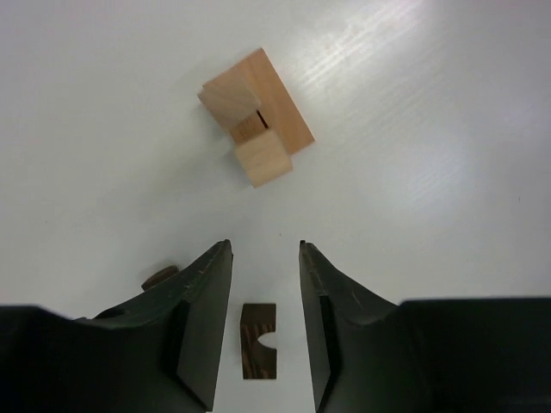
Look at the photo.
**What is the depth gap between the gripper fingertips and the small dark brown block located at (259, 359), along the approach direction only, in centimeters?**
0.5 cm.

**What lateral offset do the fingertips have to make up to be aligned with the small dark brown block located at (259, 359), in centimeters?**
Left 1.0 cm.

